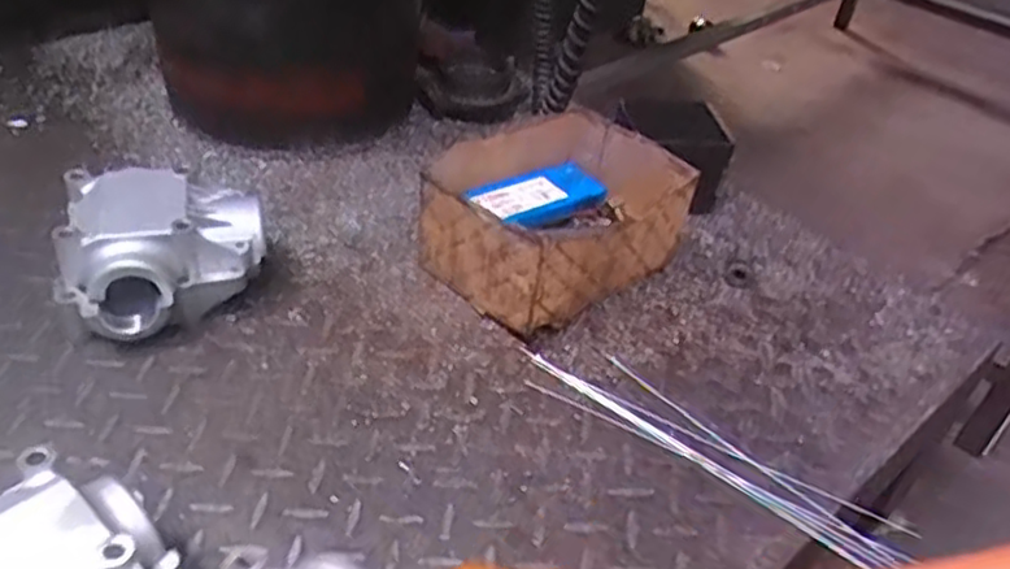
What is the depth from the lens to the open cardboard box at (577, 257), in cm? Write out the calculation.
Opposite edges: (418, 222), (687, 222)
True span parallel to the image plane ~ 23.7 cm
Apparent span = 687 - 418 = 269 px
Focal length ~ 830 px
Distance from the camera = focal length * true span / apparent span = 830 * 23.7 / 269 = 73.1 cm
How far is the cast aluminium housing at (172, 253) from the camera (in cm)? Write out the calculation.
Opposite edges: (54, 251), (266, 251)
True span parallel to the image plane ~ 16.8 cm
Apparent span = 266 - 54 = 212 px
Distance from the camera = focal length * true span / apparent span = 830 * 16.8 / 212 = 65.8 cm
